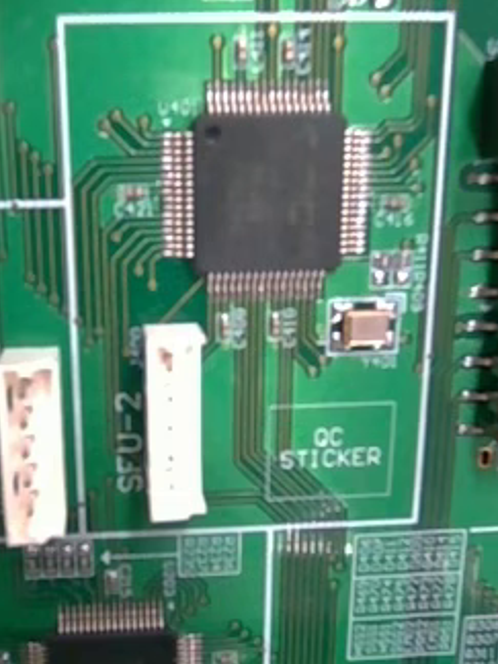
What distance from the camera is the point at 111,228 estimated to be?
0.054 m

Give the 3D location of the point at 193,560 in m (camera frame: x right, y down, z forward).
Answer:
(-0.004, 0.017, 0.059)

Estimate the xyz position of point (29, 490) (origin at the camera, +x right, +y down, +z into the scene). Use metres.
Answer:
(-0.015, 0.011, 0.052)

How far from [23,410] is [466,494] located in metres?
0.033

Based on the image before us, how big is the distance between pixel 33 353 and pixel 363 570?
30 millimetres

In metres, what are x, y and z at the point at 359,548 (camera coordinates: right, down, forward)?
(0.008, 0.016, 0.061)

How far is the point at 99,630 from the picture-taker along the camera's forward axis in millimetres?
58

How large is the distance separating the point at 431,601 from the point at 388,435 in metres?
0.014

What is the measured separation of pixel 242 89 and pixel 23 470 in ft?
0.094

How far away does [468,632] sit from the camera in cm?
6.4

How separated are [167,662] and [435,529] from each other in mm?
23

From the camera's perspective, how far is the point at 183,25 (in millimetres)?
52

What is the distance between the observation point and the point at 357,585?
62 mm

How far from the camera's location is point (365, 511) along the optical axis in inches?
2.39

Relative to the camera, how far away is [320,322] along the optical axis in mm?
58

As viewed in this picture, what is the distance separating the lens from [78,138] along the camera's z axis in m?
0.052

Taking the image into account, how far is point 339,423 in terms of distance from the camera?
0.059m
